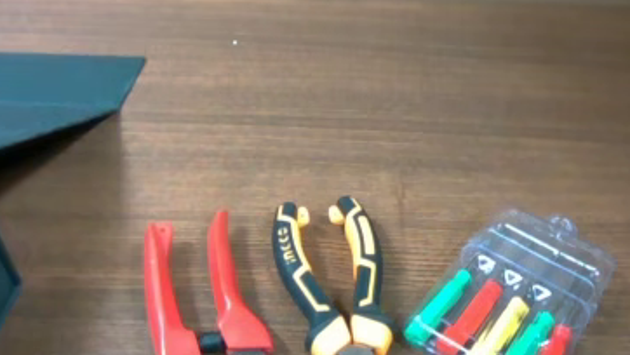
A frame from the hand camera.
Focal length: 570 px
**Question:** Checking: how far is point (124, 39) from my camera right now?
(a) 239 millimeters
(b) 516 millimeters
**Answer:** (b) 516 millimeters

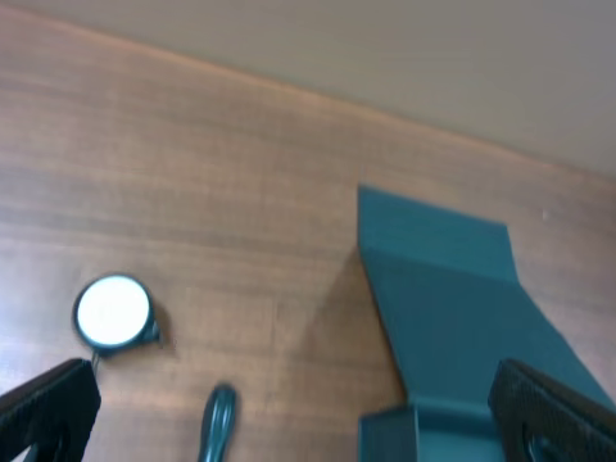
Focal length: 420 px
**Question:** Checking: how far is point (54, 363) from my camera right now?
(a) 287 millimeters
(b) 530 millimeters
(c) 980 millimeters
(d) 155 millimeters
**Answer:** (a) 287 millimeters

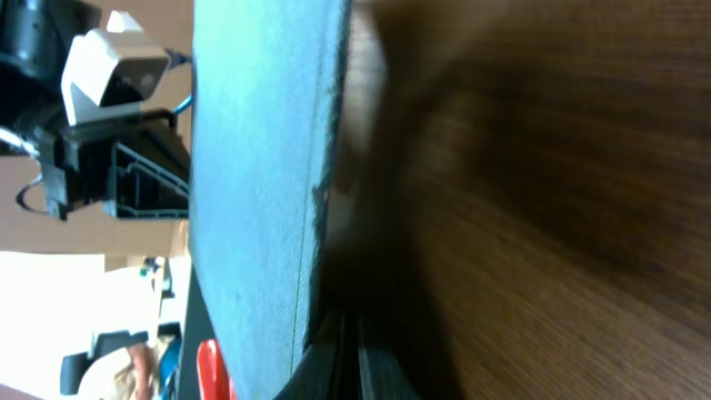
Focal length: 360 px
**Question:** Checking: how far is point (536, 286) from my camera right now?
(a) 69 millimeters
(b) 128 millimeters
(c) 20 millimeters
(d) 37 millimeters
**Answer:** (b) 128 millimeters

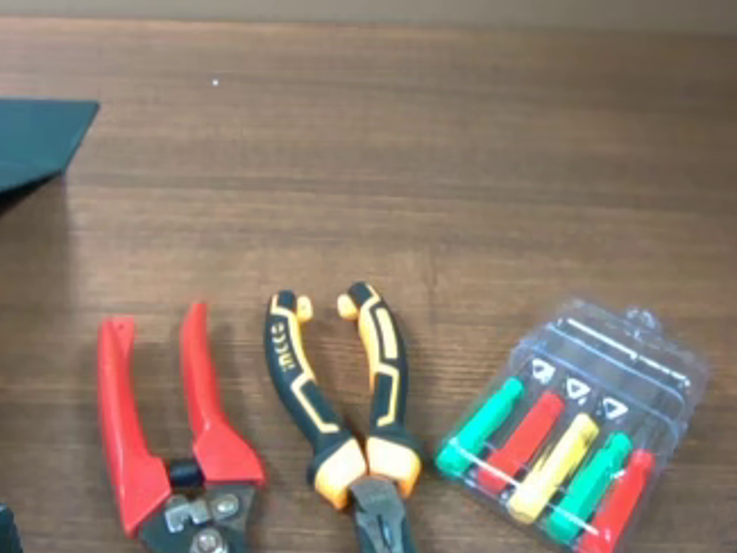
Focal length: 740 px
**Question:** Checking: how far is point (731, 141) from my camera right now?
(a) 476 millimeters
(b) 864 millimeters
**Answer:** (a) 476 millimeters

